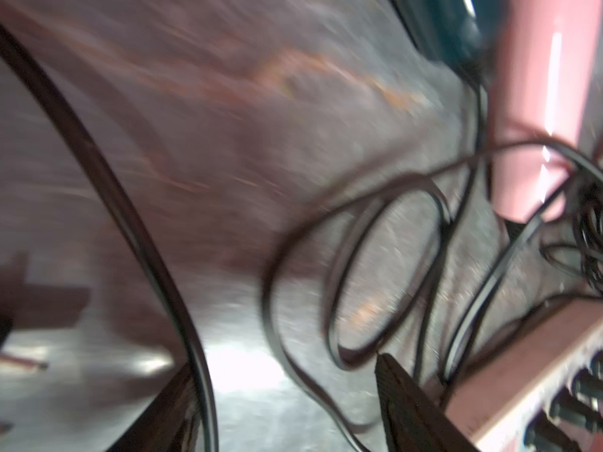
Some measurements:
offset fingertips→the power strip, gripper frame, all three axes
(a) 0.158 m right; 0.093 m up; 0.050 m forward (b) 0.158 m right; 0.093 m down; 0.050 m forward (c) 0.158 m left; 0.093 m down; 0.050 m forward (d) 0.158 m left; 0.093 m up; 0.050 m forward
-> (b) 0.158 m right; 0.093 m down; 0.050 m forward
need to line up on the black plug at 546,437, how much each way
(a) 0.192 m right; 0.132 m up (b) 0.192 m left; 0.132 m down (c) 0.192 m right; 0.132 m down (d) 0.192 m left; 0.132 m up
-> (c) 0.192 m right; 0.132 m down
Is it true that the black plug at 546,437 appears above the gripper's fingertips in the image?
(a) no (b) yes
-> (a) no
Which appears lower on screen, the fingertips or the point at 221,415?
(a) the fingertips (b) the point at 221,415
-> (b) the point at 221,415
